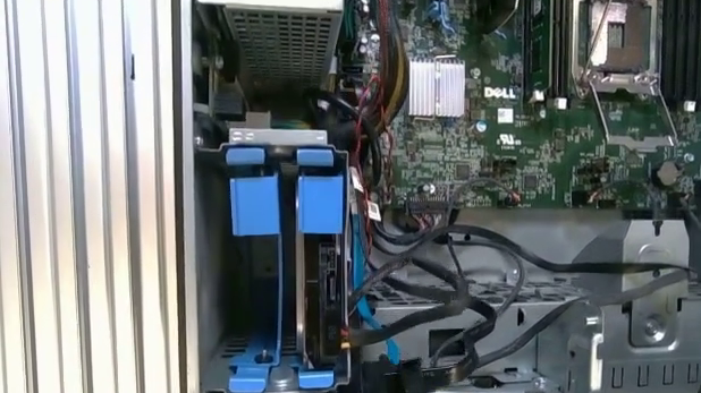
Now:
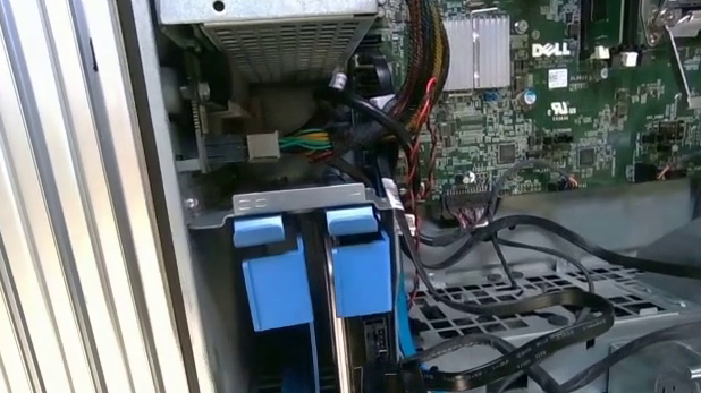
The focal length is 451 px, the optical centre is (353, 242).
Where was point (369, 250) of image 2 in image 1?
[326, 182]
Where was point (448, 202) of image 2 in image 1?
[411, 206]
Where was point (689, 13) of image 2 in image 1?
[608, 75]
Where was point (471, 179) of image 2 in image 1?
[431, 190]
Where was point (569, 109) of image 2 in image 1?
[515, 140]
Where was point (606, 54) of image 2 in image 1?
[541, 97]
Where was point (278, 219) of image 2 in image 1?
[261, 150]
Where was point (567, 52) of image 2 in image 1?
[513, 96]
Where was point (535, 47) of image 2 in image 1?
[487, 89]
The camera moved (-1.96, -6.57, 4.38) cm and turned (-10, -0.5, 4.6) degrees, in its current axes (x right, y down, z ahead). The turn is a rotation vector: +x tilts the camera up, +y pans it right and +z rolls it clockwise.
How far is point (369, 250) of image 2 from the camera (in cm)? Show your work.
Same point in image 1: (326, 182)
Lens distortion: small
Without the rotation = (326, 182) rotated by (10, 0.5, -4.6) degrees = (321, 102)
Parallax in y = 102 - 250 = -148 px
Pixels from centre = 102 - 242 = -140 px
Depth = (focal length · move down - pixels from centre · move ahead) / parallax = (451 · (-6.57) - (-140) · 4.38) / (-148) = (-2963.07 - (-613.2)) / (-148) = -2349.87 / (-148) = 15.9 cm
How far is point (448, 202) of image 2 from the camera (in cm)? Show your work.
Same point in image 1: (411, 206)
Lens distortion: small
Without the rotation = (411, 206) rotated by (10, 0.5, -4.6) degrees = (410, 120)
Parallax in y = 120 - 202 = -82 px
Pixels from centre = 120 - 242 = -122 px
Depth = (focal length · move down - pixels from centre · move ahead) / parallax = (451 · (-6.57) - (-122) · 4.38) / (-82) = (-2963.07 - (-534.36)) / (-82) = -2428.71 / (-82) = 29.6 cm
